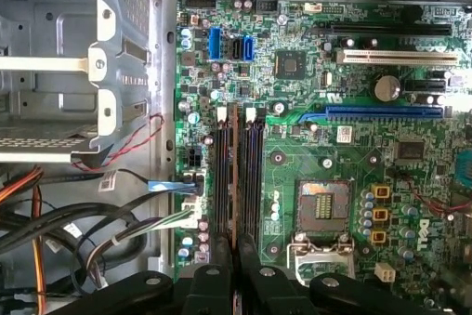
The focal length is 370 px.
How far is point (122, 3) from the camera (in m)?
0.179
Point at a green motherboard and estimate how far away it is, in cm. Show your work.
Pixel: (359, 93)
Edge pixels: (176, 133), (456, 154)
Size in the image = sqrt((456 - 176)^2 + (154 - 133)^2) = 281 px
True size ≈ 22.5 cm
Distance from the camera = focal length * true size / size in the image = 370 * 22.5 / 281 = 29.6 cm
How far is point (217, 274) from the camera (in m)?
0.111
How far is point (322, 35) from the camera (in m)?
0.277
